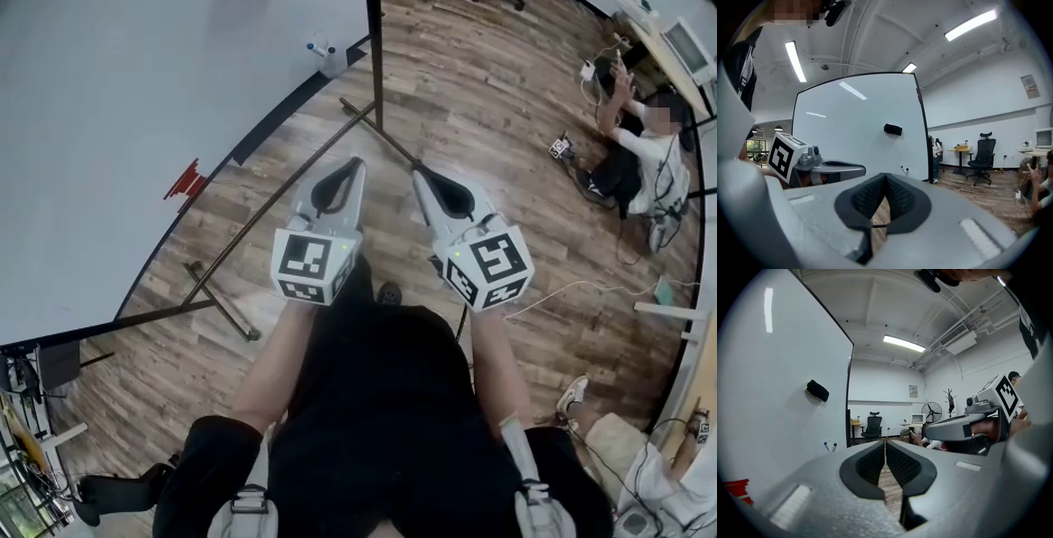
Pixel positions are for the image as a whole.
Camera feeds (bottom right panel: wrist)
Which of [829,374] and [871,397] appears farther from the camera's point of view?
[871,397]

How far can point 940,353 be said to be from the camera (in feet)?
7.775

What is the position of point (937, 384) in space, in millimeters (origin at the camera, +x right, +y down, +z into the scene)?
(2145, -704, 2828)

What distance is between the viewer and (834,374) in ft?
1.357

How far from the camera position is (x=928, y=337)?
6.376 ft

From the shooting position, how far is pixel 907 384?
332.0cm

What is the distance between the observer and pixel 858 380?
2806 mm

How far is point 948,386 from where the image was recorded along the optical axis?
2375 mm

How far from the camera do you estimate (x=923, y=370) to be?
352.5 cm

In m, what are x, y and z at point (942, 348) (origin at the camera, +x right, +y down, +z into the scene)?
(1.897, -1.786, 1.961)

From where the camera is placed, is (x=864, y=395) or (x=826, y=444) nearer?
(x=826, y=444)

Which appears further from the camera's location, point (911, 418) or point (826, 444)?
point (911, 418)

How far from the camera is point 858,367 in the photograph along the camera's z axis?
9.321 ft

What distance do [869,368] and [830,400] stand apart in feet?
9.477

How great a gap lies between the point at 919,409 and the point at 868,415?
7.468ft

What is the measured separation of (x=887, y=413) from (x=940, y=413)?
195.9cm

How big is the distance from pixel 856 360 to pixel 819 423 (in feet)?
10.464
